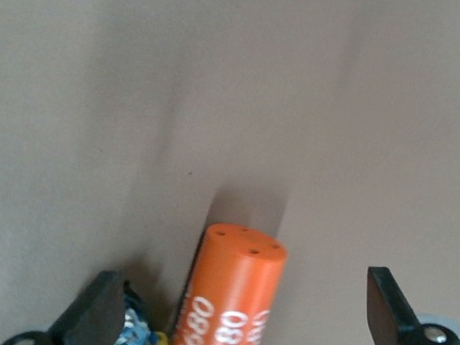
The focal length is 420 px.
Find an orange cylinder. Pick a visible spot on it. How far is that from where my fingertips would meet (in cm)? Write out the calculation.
Where the fingertips would meet: pixel (247, 278), depth: about 16.4 cm
Orange cylinder: pixel (240, 261), depth: about 20.3 cm
Ahead = object depth - fingertip depth = 20.3 - 16.4 = 3.9 cm
Right of the fingertips: about -0.6 cm
Down from the fingertips: about 0.6 cm
Total distance = sqrt(ahead^2 + right^2 + down^2) = sqrt(3.9^2 + (-0.6)^2 + 0.6^2) = 4.0 cm
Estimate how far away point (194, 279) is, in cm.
21.4
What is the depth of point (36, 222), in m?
0.200
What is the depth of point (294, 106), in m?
0.242
